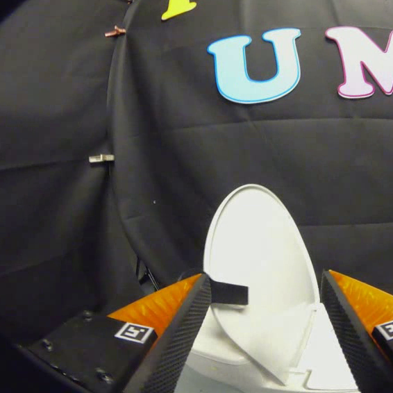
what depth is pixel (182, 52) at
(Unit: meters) The camera is 0.762 m from pixel (182, 52).
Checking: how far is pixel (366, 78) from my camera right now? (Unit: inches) It's roughly 18.4 in from the lens.
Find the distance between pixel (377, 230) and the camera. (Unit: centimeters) Roughly 57.8 cm.
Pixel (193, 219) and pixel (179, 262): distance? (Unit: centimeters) Somewhere around 31.4 cm.
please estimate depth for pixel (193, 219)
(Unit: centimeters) Roughly 93.9 cm.
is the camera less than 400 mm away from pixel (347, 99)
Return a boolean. false
